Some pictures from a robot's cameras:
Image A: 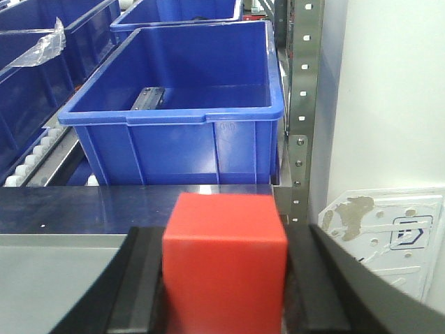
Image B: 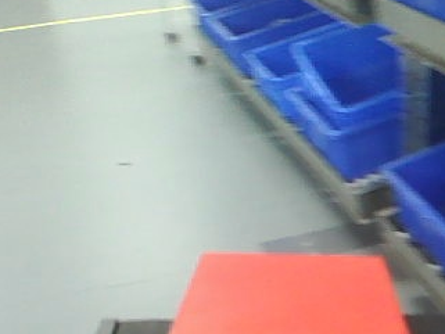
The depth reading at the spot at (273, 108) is 212.2cm.
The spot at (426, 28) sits 120.3cm from the camera.
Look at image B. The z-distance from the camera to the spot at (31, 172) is 246.7cm.
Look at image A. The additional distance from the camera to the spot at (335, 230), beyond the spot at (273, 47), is 13.5cm.
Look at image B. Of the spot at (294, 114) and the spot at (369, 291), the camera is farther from the spot at (294, 114).
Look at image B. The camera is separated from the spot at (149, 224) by 207.7cm.
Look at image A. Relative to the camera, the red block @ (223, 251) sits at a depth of 8.6cm.
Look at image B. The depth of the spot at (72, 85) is 321.1cm.
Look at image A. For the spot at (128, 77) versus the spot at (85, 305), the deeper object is the spot at (128, 77).
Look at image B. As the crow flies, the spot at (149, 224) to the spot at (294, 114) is 54.4cm.
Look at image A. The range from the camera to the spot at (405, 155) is 75.7cm.
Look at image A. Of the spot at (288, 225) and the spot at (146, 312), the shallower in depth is the spot at (146, 312).
